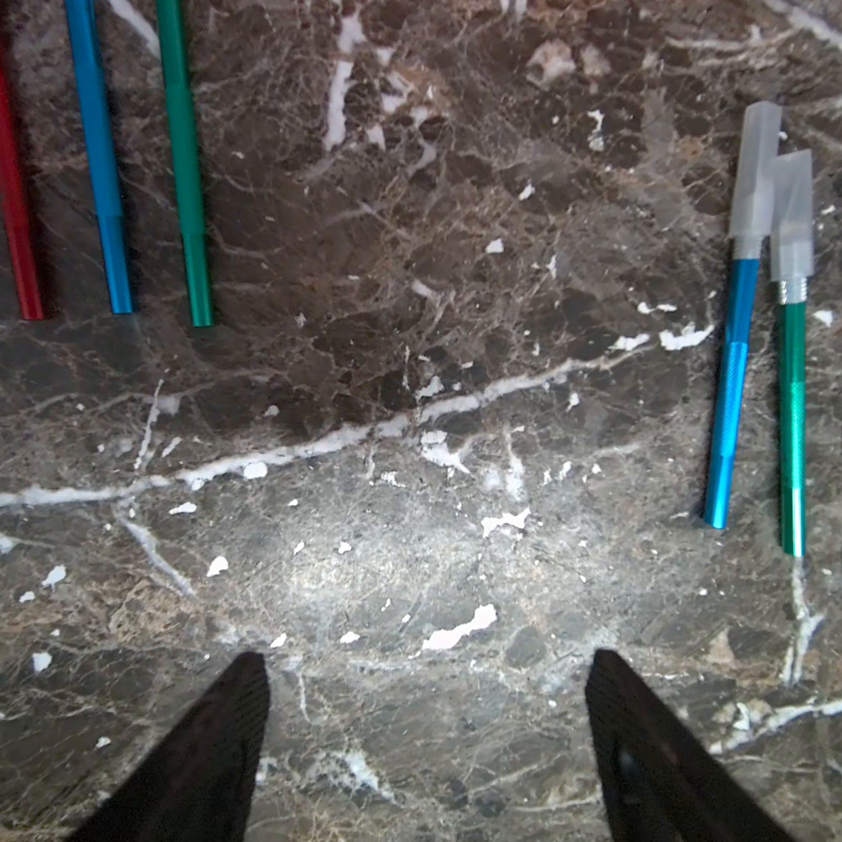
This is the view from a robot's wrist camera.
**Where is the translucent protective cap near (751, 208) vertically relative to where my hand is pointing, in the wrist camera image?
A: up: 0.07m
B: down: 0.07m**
A

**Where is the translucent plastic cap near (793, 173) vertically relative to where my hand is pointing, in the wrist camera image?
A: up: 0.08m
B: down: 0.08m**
A

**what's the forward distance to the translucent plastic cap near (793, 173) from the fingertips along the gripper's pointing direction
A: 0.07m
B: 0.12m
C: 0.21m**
B

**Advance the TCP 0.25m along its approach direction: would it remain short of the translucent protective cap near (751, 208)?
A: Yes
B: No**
B

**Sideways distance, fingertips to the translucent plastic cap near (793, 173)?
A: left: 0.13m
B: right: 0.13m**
B

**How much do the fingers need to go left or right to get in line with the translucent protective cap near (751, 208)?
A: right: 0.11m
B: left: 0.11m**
A

